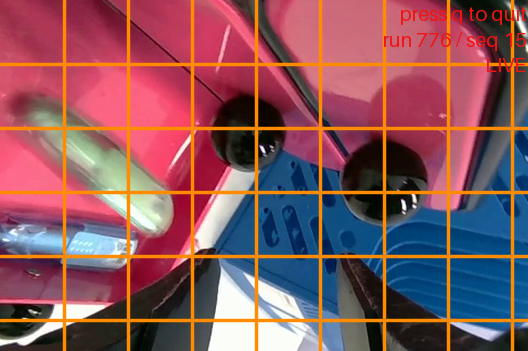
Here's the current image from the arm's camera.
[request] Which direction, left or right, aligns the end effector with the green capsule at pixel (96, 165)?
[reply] Left
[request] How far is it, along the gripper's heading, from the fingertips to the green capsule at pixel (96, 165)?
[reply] Approximately 2.3 inches
